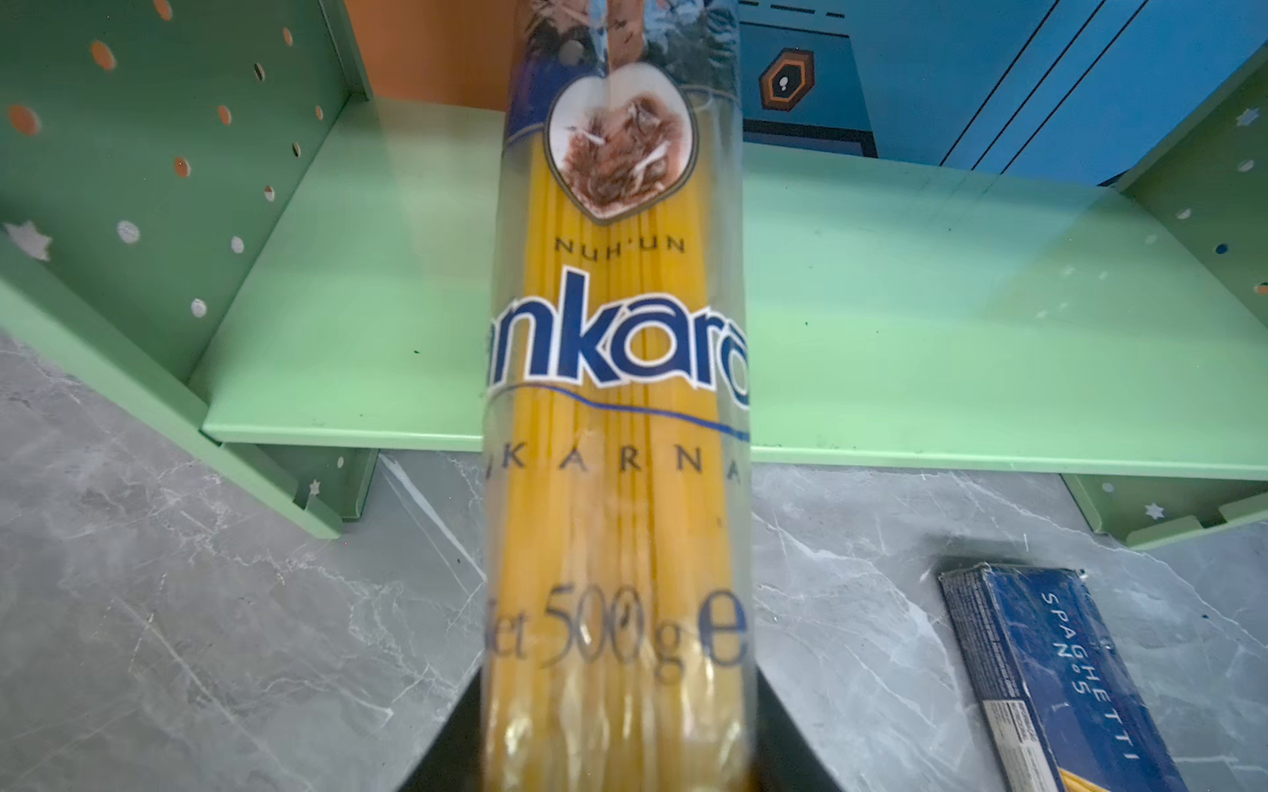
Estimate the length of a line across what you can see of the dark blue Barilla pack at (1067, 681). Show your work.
Physical size ≈ 7.6 cm
Opposite edges: (984, 712), (1122, 662)
Size in the image = sqrt((1122 - 984)^2 + (712 - 662)^2) = 147 px
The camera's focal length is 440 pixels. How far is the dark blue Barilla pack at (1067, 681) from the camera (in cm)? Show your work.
Distance = focal length * physical size / size in the image = 440 * 7.6 / 147 = 22.7 cm
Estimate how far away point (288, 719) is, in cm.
20.5
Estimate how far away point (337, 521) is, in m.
0.229
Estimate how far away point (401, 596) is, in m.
0.236
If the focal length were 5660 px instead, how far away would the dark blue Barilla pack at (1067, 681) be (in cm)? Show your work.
Distance = focal length * physical size / size in the image = 5660 * 7.6 / 147 = 292.6 cm
